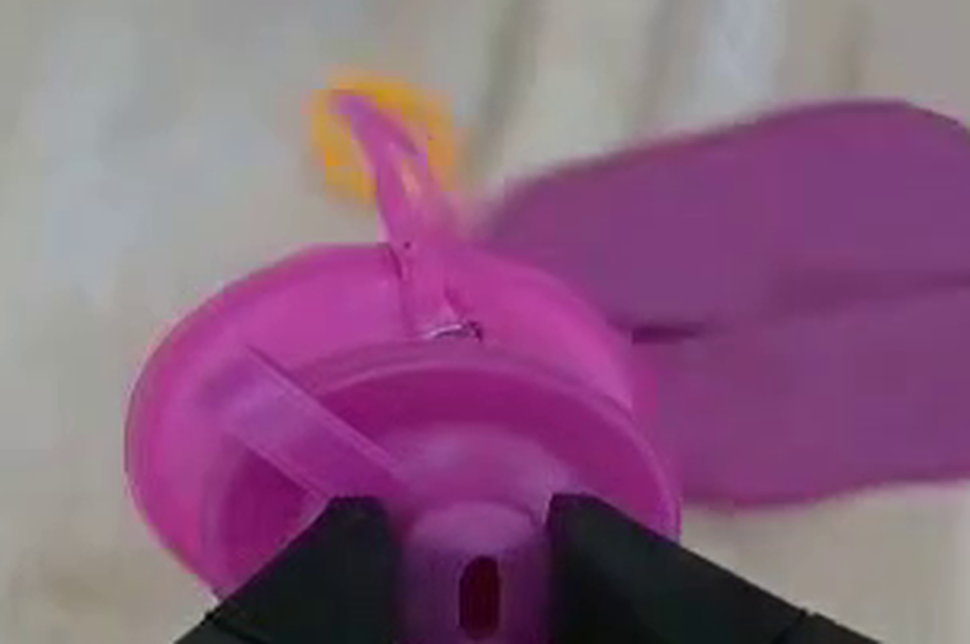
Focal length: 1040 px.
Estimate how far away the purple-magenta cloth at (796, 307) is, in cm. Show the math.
Actual span ≈ 11.5 cm
Edge pixels: (769, 116), (823, 494)
Apparent span = √((823 − 769)² + (494 − 116)²) = 382 px
Distance from the camera = focal length × actual span ÷ apparent span = 1040 × 11.5 ÷ 382 = 31.3 cm
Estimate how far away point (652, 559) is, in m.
0.084
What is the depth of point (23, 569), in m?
0.263
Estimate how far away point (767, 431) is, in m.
0.295
